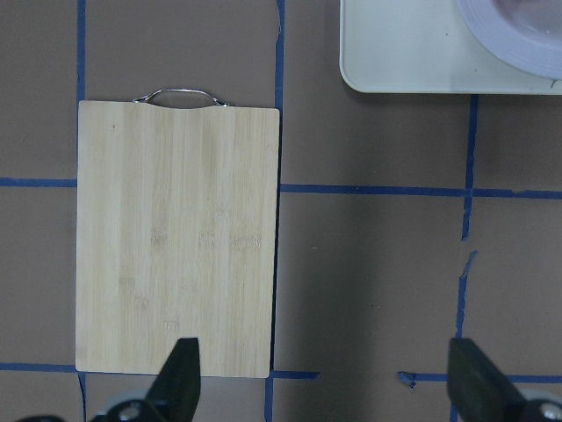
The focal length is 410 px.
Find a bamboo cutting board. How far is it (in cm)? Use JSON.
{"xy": [178, 184], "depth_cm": 49.5}
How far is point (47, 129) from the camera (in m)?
0.501
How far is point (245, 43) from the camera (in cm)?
49.5
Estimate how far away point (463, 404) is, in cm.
13.4
